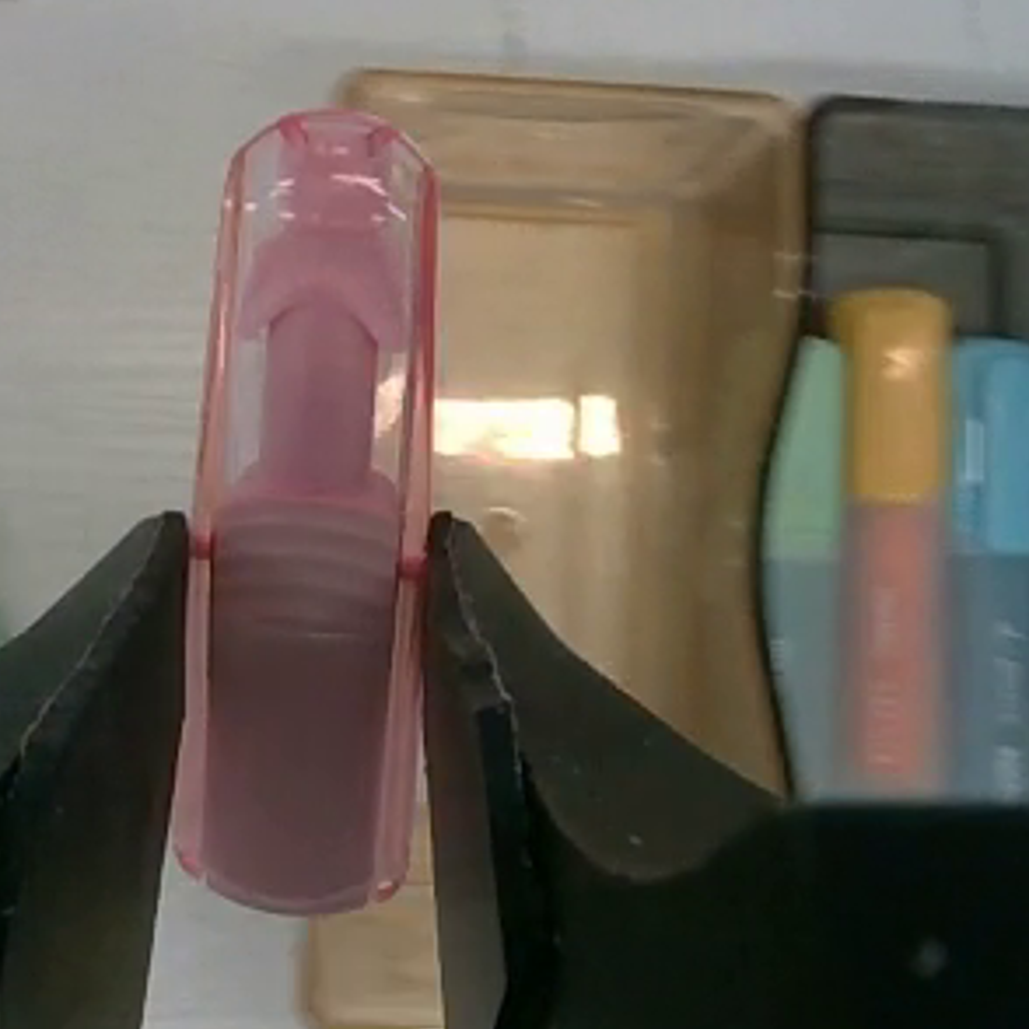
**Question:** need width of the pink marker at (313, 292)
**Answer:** Maybe 2.4 cm.

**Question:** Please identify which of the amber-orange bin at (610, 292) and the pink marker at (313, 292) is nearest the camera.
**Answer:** The pink marker is closer to the camera.

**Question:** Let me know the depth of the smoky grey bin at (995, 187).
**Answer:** That's 24.5 cm.

